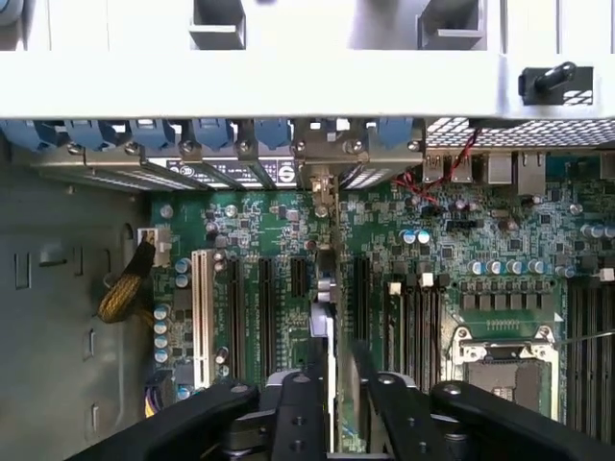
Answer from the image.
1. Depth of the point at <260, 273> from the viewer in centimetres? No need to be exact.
24
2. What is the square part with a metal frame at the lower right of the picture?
A CPU socket
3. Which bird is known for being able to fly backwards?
The hummingbird is known for being able to fly backwards.
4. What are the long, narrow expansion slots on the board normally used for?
They are used to plug add-in cards into a computer.
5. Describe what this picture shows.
A black gripper reaches into an open computer case, over a green circuit board with slots, small components and cables.
